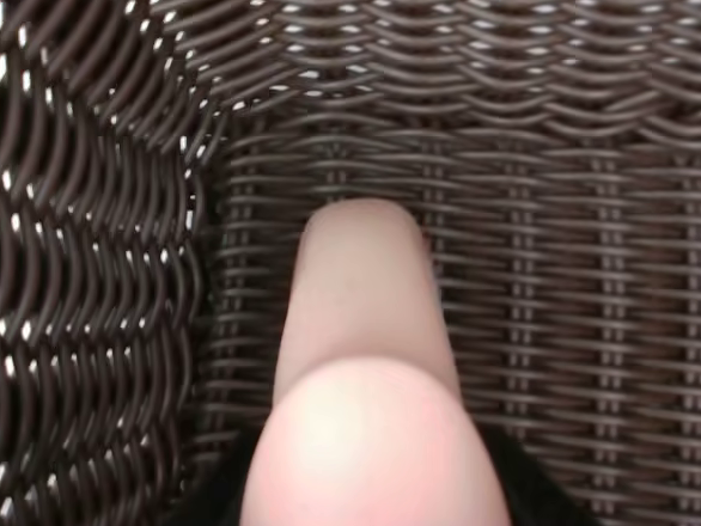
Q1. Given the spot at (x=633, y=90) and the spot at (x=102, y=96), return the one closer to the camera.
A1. The spot at (x=102, y=96) is closest.

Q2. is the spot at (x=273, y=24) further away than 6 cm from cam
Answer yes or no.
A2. Yes

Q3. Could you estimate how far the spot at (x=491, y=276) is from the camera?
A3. I'd estimate 17.9 cm.

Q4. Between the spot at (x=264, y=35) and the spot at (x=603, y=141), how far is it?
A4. It comes to 8.5 cm.

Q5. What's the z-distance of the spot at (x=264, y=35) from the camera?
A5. Depth: 16.2 cm.

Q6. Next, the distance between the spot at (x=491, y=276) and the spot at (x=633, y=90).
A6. 5.4 cm

